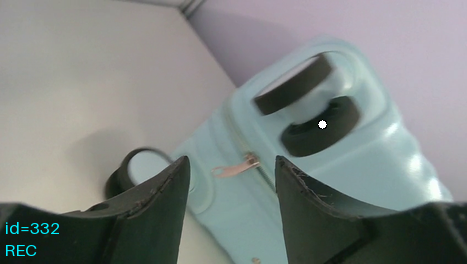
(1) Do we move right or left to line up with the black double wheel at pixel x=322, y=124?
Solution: Should be right.
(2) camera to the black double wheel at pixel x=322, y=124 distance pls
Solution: The camera is 0.145m from the black double wheel at pixel x=322, y=124.
